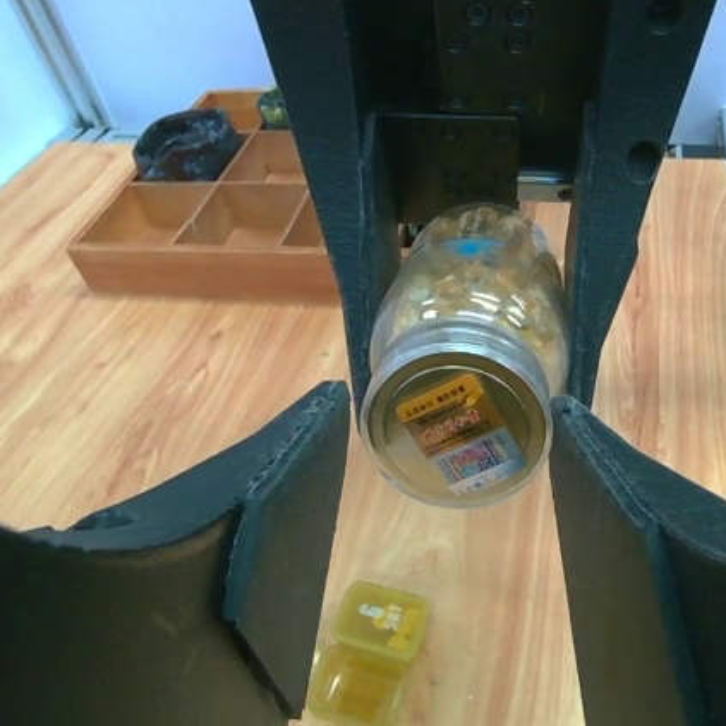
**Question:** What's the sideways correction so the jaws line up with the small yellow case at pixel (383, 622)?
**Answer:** Should be 0.030 m left.

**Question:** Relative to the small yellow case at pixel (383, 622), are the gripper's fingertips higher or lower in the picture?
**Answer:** In the picture, the gripper's fingertips appear higher than the small yellow case at pixel (383, 622).

